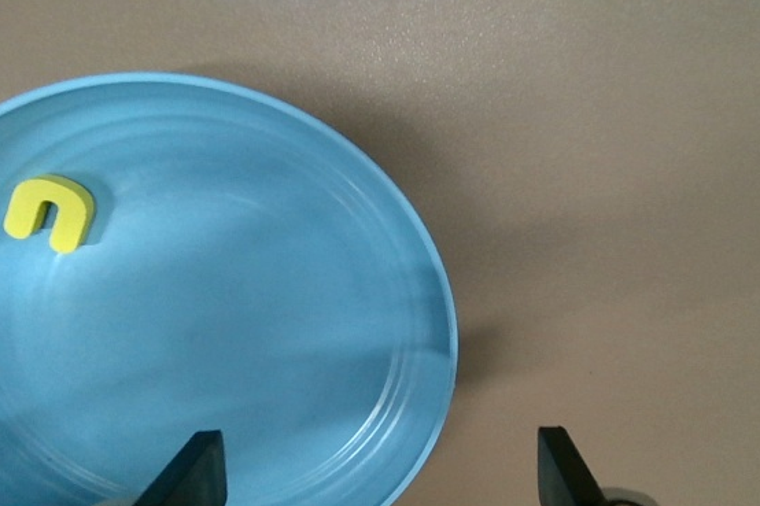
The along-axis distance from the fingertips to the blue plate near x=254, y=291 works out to 4.5 cm.
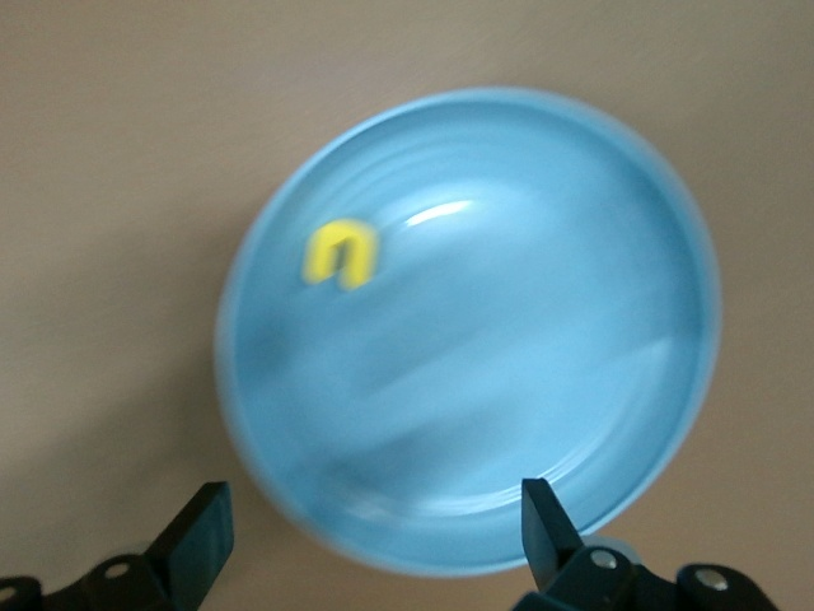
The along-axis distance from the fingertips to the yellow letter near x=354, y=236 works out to 3.6 cm.
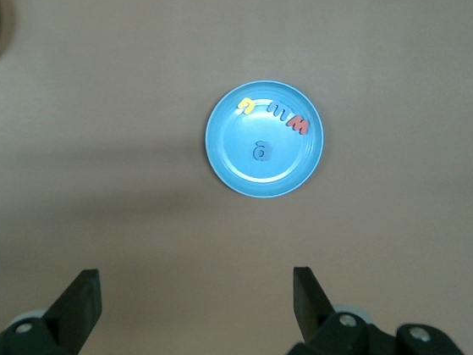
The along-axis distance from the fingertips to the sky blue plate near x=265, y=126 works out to 41.3 cm.
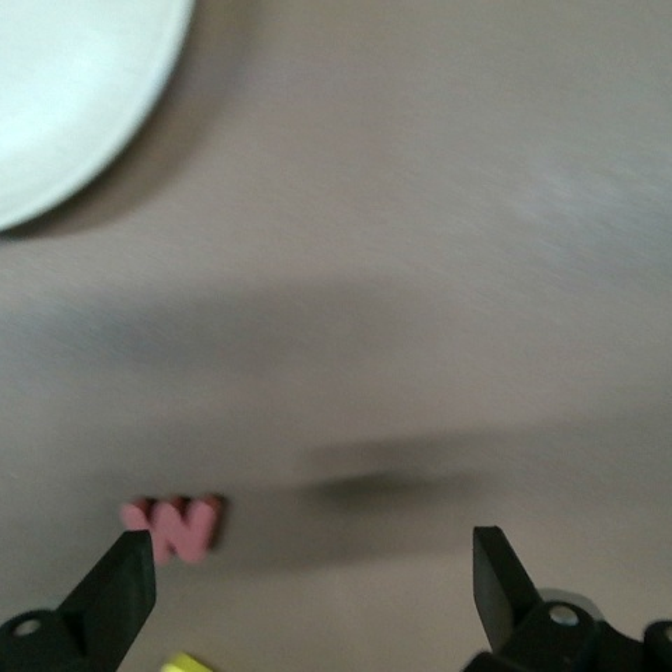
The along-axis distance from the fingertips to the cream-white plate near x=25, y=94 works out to 4.9 cm.
